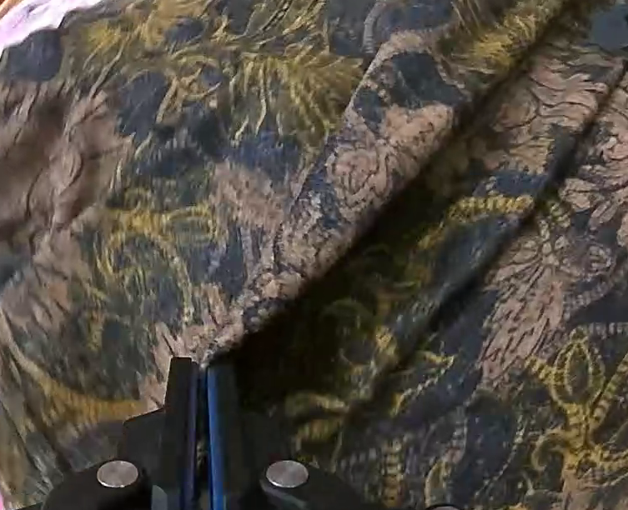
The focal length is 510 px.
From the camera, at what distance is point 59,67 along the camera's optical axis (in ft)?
0.755

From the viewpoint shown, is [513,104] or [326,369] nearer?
[326,369]

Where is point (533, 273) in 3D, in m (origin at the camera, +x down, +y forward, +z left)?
(0.006, 0.150, -0.069)

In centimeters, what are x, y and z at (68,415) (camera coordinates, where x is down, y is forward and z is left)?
(4.9, 13.4, 7.1)

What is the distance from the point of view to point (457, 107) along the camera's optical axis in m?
0.170

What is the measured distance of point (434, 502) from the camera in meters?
0.119

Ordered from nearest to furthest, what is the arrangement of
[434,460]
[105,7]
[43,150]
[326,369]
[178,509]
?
1. [178,509]
2. [434,460]
3. [326,369]
4. [43,150]
5. [105,7]

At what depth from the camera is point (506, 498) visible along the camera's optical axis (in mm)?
115

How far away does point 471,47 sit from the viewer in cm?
19.2

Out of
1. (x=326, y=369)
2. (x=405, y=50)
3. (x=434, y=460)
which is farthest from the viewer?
(x=405, y=50)

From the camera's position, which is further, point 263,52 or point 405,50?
point 263,52

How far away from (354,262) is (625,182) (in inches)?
4.07

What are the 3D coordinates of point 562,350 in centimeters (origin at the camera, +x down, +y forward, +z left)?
(2.7, 13.3, -7.2)

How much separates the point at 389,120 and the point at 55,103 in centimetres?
17.0

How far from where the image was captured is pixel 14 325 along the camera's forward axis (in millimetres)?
154

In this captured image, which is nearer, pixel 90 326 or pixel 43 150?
pixel 90 326

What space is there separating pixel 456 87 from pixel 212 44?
12.9 centimetres

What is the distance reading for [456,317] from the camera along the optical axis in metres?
0.148

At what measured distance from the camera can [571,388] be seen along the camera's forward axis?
4.96 inches

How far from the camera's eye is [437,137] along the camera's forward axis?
0.535 feet

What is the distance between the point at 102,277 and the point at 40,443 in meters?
0.065

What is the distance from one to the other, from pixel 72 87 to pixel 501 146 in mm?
203

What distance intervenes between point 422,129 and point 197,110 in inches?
3.87
